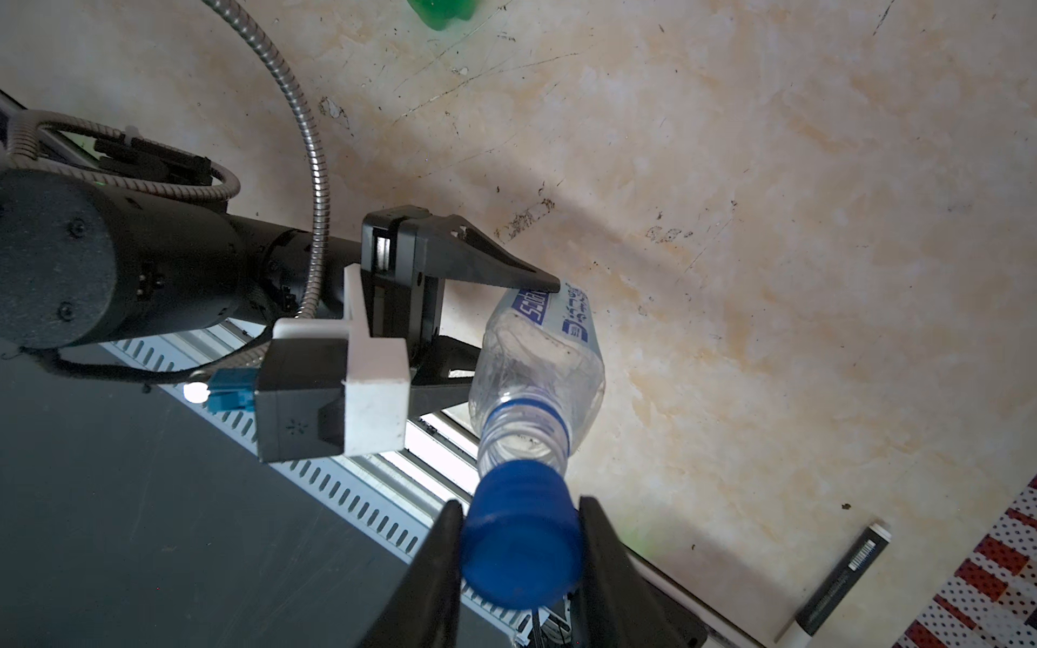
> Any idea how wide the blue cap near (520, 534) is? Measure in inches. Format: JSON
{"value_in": 1.0}
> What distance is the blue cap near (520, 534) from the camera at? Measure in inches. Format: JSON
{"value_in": 3.1}
